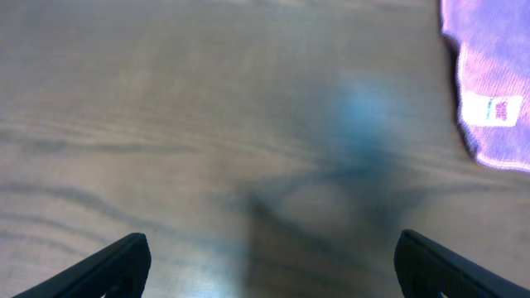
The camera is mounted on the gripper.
Prompt: The purple cloth located at (x=486, y=24) — how far ahead of the fingertips along the approach axis? Use a full sentence.
Response: Along where the gripper points, the separation between its tips and the purple cloth located at (x=486, y=24) is 20.7 centimetres.

Prompt: Horizontal and vertical move so the jaws point at the purple cloth located at (x=486, y=24)? Use a full sentence.
Response: The alignment correction needed for the purple cloth located at (x=486, y=24) in the gripper's own frame is 20.7 centimetres right and 6.8 centimetres up.

